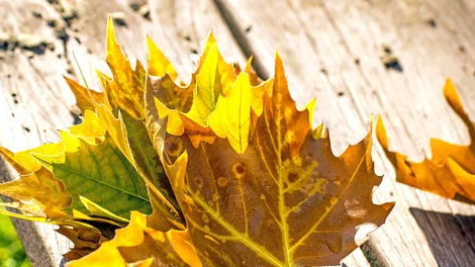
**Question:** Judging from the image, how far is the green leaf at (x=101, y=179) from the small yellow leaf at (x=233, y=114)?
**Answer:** Straight line: 8.6 cm.

